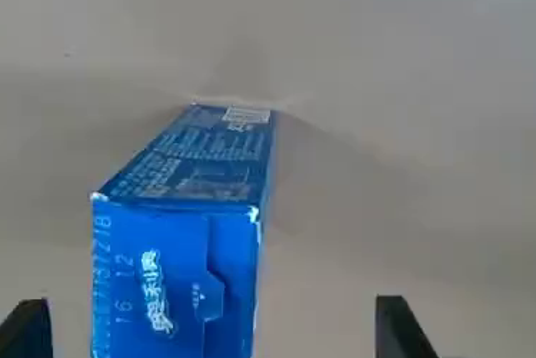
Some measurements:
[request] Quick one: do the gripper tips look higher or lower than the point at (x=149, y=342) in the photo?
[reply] higher
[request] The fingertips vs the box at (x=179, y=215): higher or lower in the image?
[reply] lower
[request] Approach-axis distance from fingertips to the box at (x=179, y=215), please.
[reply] roughly 0.6 in
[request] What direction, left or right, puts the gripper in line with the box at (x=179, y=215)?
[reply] left
